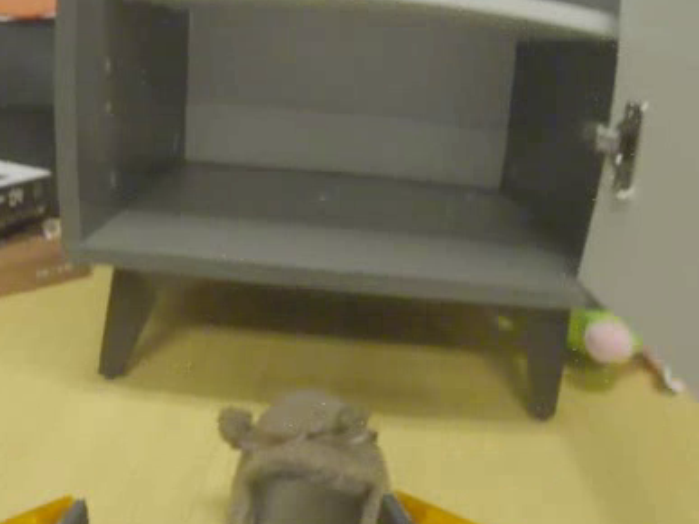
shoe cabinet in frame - Y
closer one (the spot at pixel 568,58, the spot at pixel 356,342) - the spot at pixel 568,58
